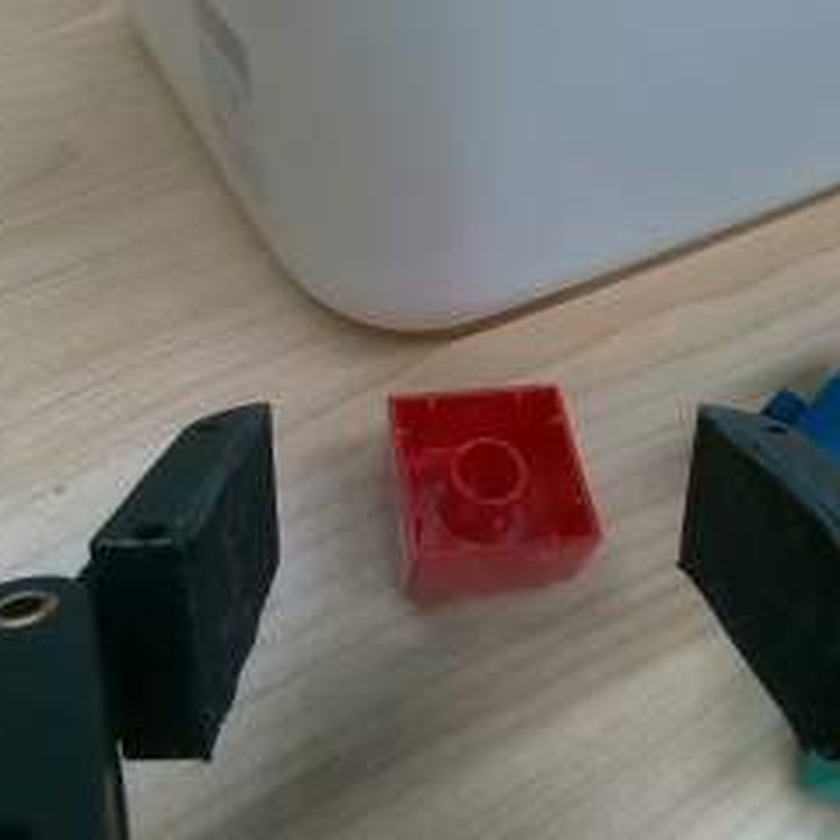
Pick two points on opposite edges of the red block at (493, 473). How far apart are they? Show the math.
Actual span ≈ 3.6 cm
Edges: (483, 390), (507, 588)
Span in pixels = √((507 − 483)² + (588 − 390)²) = 199 px
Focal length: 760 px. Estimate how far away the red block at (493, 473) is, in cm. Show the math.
Distance from the camera = focal length × actual span ÷ span in pixels = 760 × 3.6 ÷ 199 = 13.7 cm
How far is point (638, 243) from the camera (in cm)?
16.7
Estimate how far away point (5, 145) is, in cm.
19.3
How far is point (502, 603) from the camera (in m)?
0.140
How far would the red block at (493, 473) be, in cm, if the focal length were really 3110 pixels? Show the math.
Distance from the camera = focal length × actual span ÷ span in pixels = 3110 × 3.6 ÷ 199 = 56.3 cm
